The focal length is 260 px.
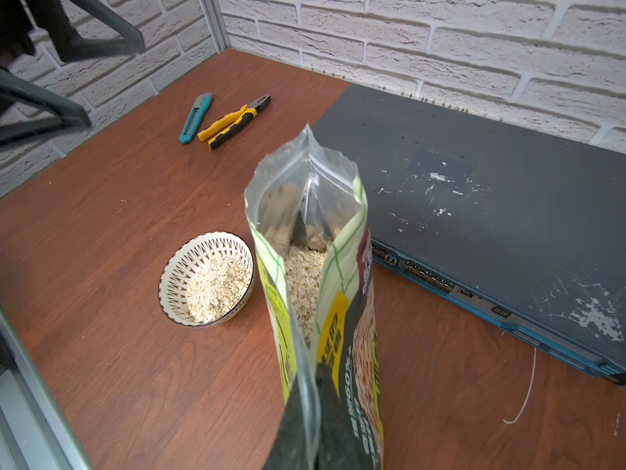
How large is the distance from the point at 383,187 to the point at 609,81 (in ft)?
1.231

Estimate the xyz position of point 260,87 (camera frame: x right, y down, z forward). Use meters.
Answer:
(-0.128, -0.340, 0.647)

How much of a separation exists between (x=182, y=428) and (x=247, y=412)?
72 millimetres

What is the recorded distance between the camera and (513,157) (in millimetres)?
377

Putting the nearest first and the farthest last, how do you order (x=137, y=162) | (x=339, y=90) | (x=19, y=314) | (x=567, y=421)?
(x=567, y=421) < (x=19, y=314) < (x=137, y=162) < (x=339, y=90)

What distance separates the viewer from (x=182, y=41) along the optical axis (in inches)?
28.83

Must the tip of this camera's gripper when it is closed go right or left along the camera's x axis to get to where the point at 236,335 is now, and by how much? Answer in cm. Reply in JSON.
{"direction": "left", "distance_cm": 9.7}

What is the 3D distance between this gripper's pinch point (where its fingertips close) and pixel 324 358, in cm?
2.1

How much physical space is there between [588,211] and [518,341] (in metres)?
0.174

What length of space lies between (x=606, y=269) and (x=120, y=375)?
561mm

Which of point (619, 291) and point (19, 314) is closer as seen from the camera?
point (619, 291)

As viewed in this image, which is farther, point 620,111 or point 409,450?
point 620,111

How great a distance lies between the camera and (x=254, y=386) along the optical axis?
0.299 metres

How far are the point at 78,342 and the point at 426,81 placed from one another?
2.334 ft

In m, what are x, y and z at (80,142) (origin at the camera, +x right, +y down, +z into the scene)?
(-0.561, -0.208, 0.637)

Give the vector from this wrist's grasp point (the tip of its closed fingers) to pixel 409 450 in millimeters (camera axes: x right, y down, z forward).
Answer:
(92, 144, 160)

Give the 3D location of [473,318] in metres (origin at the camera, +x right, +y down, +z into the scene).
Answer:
(0.191, 0.091, 0.311)

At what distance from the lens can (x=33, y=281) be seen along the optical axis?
0.410 m

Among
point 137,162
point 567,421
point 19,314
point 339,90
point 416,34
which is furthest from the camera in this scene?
point 339,90

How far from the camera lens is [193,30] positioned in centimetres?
74.2

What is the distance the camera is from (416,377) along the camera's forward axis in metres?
0.287

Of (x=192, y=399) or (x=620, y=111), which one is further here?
(x=620, y=111)

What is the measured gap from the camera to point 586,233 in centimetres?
30.2

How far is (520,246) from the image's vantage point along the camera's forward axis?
30.4 centimetres

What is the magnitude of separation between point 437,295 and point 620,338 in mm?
157

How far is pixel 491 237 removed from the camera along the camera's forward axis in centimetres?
31.3

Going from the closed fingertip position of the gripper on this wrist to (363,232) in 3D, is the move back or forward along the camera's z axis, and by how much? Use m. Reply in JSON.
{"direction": "forward", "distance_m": 0.024}
